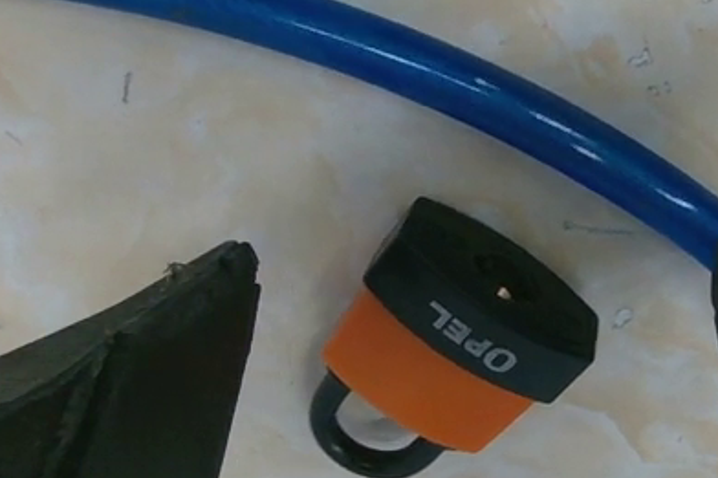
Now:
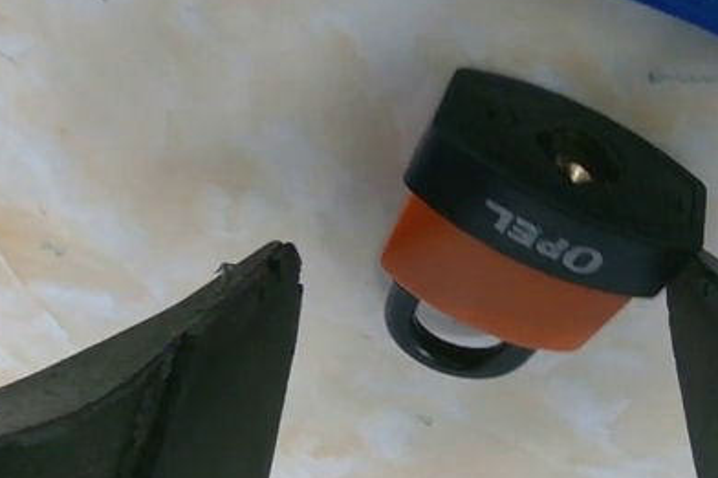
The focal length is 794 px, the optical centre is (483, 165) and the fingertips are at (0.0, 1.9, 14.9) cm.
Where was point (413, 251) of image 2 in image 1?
[355, 341]
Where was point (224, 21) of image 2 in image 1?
[227, 135]
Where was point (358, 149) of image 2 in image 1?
[314, 256]
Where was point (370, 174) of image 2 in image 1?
[322, 279]
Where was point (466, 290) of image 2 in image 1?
[395, 381]
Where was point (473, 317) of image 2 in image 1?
[396, 409]
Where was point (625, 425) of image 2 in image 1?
out of view
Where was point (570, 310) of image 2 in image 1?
[481, 408]
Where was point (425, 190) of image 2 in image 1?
[379, 286]
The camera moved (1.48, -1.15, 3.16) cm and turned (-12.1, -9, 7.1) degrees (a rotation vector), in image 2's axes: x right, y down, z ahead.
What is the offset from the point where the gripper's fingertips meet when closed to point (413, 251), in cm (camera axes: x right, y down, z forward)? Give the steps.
In image 1: (355, 341)
Lens distortion: small
With the camera's turn undone = (355, 341) rotated by (12.1, 9, -7.1) degrees = (494, 176)
Shift in x = 494 - 413 = 81 px
Pixels from centre = 494 - 483 = 11 px
Depth = (focal length * move right - pixels from centre * move ahead) / shift = (794 * 1.48 - 11 * 3.16) / 81 = (1175.12 - 34.76) / 81 = 1140.36 / 81 = 14.1 cm
Right of the camera = (x - centre x) * depth / focal length = (413 - 483) * 14.1 / 794 = -1.2 cm
Down from the camera = (y - centre y) * depth / focal length = (251 - 165) * 14.1 / 794 = 1.5 cm
From the fingertips = (right, down, depth) - fingertips = (-1.2, 1.5, 14.1) - (0.0, 1.9, 14.9) = (-1.2, -0.4, -0.8) cm
If I closed now, would that point be between the fingertips? yes
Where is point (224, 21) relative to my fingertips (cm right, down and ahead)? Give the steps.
In image 1: (227, 135)
Lens distortion: small
With the camera's turn undone = (227, 135) rotated by (12.1, 9, -7.1) degrees = (342, -8)
Shift in x = 342 - 224 = 118 px
Pixels from centre = 342 - 483 = -141 px
Depth = (focal length * move right - pixels from centre * move ahead) / shift = (794 * 1.48 - (-141) * 3.16) / 118 = (1175.12 - (-445.56)) / 118 = 1620.68 / 118 = 13.7 cm
Right of the camera = (x - centre x) * depth / focal length = (224 - 483) * 13.7 / 794 = -4.5 cm
Down from the camera = (y - centre y) * depth / focal length = (21 - 165) * 13.7 / 794 = -2.5 cm
From the fingertips = (right, down, depth) - fingertips = (-4.5, -2.5, 13.7) - (0.0, 1.9, 14.9) = (-4.5, -4.4, -1.2) cm
If I closed now, would that point be between the fingertips? no
